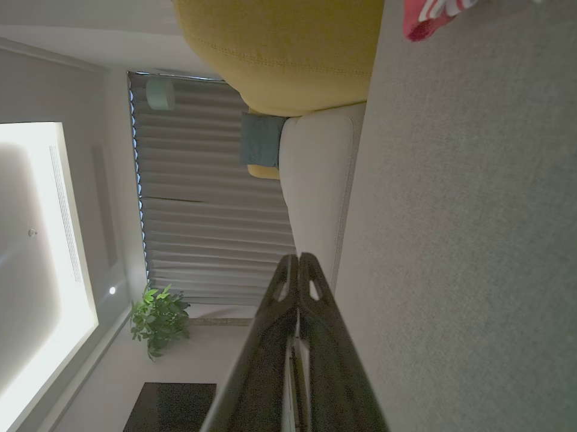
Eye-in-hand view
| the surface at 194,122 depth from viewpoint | 362 cm. |
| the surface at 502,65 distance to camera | 15 cm. |
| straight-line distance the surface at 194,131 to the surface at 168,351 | 260 cm. |
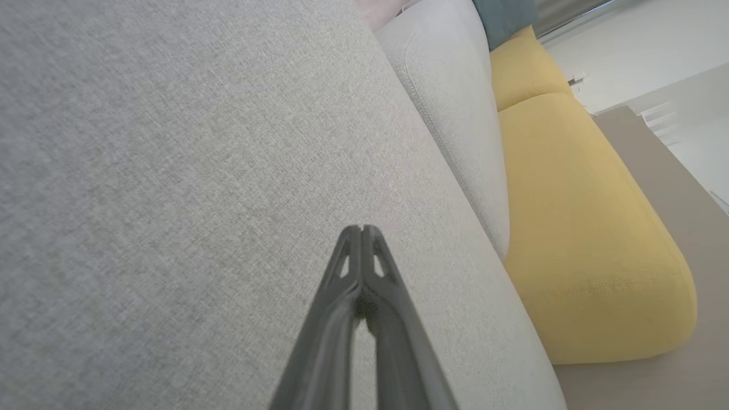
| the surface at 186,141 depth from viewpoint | 14 cm. |
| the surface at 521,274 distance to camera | 79 cm. |
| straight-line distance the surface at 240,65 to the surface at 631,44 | 278 cm. |
